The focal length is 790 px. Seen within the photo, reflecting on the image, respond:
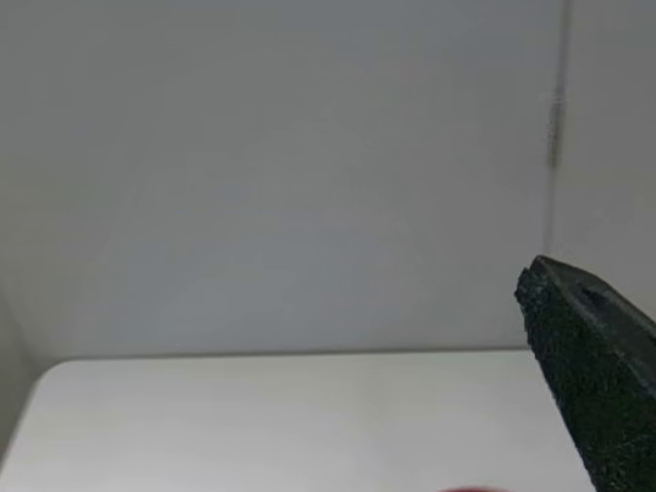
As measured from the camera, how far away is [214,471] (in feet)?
1.78

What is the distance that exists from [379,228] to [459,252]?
0.181 feet

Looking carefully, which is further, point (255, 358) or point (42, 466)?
point (255, 358)

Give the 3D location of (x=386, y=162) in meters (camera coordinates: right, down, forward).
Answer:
(0.033, -0.050, 0.510)

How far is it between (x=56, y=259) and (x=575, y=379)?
0.52 meters

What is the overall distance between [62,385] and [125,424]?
3.14 inches

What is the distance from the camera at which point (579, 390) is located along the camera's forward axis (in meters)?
0.12

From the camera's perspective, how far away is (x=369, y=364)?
0.61 metres

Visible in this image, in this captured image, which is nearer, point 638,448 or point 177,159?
point 638,448

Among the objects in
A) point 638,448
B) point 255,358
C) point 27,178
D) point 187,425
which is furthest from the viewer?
point 255,358

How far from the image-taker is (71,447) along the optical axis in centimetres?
57.1

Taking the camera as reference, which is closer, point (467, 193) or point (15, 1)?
point (15, 1)

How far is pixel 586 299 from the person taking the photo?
123 mm

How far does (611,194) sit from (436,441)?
0.616 feet

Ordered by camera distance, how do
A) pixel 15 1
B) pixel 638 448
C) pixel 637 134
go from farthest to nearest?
pixel 637 134, pixel 15 1, pixel 638 448

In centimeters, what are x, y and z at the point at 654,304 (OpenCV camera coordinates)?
(20.7, 4.0, 56.9)

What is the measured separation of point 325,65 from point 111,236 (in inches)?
8.00

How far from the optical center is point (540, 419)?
1.820 ft

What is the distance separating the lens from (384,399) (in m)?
0.58

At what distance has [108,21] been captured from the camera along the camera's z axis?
1.504 feet

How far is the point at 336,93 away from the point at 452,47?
67 millimetres

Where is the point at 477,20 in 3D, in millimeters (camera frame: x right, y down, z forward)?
(74, -118, 451)

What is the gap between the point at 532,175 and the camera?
1.674ft
